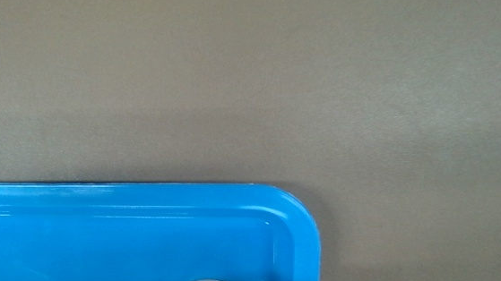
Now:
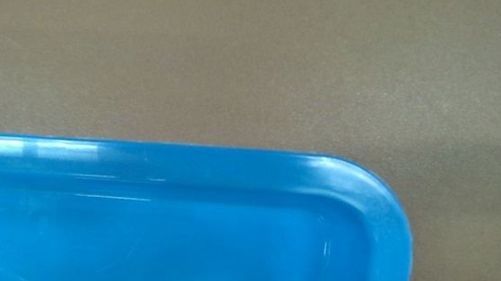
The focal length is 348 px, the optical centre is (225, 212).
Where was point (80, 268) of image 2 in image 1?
[111, 266]
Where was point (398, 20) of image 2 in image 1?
[309, 90]
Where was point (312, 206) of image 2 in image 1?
[261, 215]
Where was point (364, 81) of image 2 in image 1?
[291, 131]
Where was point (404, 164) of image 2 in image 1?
[323, 183]
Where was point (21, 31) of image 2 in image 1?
[66, 112]
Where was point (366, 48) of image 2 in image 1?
[290, 109]
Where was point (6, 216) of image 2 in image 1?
[61, 233]
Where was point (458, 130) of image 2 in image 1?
[356, 159]
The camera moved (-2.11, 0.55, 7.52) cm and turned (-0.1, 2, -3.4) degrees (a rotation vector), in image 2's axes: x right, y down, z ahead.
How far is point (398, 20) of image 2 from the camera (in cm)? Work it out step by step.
In image 1: (309, 90)
Lens distortion: small
Without the rotation = (309, 90) rotated by (0.1, -2, 3.4) degrees = (303, 95)
Shift in x = 303 - 398 = -95 px
Pixels from centre = 303 - 225 = 78 px
Depth = (focal length · move right - pixels from centre · move ahead) / shift = (348 · (-2.11) - 78 · 7.52) / (-95) = (-734.28 - 586.56) / (-95) = -1320.84 / (-95) = 13.9 cm
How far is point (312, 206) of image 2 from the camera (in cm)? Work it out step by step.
In image 1: (261, 215)
Lens distortion: small
Without the rotation = (261, 215) rotated by (0.1, -2, 3.4) degrees = (249, 216)
Shift in x = 249 - 312 = -63 px
Pixels from centre = 249 - 225 = 24 px
Depth = (focal length · move right - pixels from centre · move ahead) / shift = (348 · (-2.11) - 24 · 7.52) / (-63) = (-734.28 - 180.48) / (-63) = -914.76 / (-63) = 14.5 cm
